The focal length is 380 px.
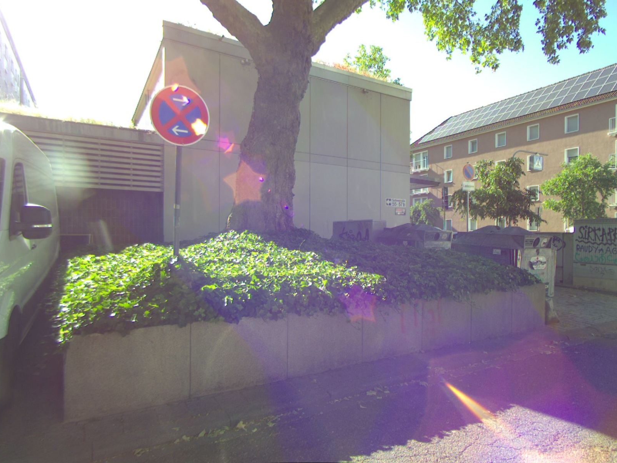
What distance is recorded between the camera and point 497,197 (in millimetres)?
19199

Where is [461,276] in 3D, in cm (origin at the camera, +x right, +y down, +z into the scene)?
(221, 63, 548)

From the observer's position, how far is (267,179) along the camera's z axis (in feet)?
25.4

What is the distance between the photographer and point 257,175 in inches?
303

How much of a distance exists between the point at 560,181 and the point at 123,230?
25868 millimetres

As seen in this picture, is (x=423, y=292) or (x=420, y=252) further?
(x=420, y=252)

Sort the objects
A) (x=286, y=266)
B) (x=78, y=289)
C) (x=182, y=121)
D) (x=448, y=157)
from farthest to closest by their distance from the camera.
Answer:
(x=448, y=157) > (x=286, y=266) > (x=182, y=121) > (x=78, y=289)

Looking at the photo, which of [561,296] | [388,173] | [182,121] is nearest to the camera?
[182,121]

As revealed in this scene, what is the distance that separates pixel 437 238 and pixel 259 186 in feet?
15.7

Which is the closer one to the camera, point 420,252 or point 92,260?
point 92,260

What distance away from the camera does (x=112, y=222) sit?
37.6ft

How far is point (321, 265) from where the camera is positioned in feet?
16.3

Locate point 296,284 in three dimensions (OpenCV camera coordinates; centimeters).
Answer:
(-13, 56, 416)

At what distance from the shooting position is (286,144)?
7998 millimetres

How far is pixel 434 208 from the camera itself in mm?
43530

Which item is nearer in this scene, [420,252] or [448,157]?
[420,252]

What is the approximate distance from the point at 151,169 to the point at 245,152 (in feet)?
20.6

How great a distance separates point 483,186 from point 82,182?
17.2 m

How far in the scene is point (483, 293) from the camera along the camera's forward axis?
226 inches

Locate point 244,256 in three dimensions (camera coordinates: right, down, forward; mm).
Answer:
(-886, 335, 5252)

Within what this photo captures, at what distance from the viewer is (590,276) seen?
10.4 meters

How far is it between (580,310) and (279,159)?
264 inches

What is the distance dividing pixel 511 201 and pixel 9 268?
19546 millimetres
